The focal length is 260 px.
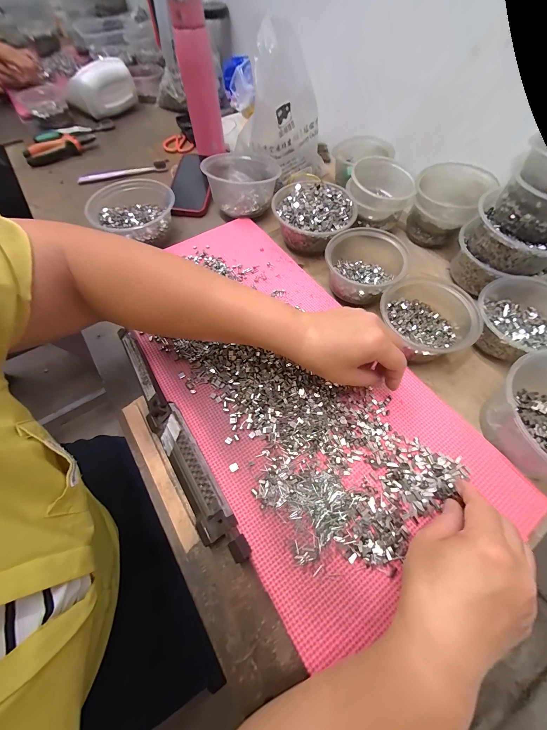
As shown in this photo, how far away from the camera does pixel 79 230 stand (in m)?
0.221

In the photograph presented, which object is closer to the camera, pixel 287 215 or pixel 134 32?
pixel 287 215

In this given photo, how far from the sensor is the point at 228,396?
30.8 cm

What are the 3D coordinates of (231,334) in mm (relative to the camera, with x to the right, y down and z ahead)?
(-42, -30, 253)

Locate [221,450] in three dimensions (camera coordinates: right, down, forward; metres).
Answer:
(-0.058, 0.094, 0.281)

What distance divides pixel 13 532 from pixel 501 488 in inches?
16.91

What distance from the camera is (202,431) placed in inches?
11.47

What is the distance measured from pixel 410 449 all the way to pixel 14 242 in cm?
39.5

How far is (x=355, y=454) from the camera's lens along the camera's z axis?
27.9 cm

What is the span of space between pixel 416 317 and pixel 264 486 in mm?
301

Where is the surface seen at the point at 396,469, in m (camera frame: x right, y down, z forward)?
(0.129, 0.110, 0.268)

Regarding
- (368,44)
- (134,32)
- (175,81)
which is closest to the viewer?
(368,44)

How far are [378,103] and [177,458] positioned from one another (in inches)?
28.43

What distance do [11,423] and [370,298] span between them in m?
0.406

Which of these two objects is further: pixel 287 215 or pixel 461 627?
pixel 287 215

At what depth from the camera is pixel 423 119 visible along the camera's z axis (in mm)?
481

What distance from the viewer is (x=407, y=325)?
1.164 ft

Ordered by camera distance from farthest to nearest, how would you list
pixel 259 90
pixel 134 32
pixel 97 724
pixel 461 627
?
1. pixel 134 32
2. pixel 259 90
3. pixel 97 724
4. pixel 461 627

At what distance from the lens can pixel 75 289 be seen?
0.748 feet

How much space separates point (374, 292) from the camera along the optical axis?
14.13 inches

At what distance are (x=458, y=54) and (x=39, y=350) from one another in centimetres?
149.6

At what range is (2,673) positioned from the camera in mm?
150

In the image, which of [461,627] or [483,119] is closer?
[461,627]
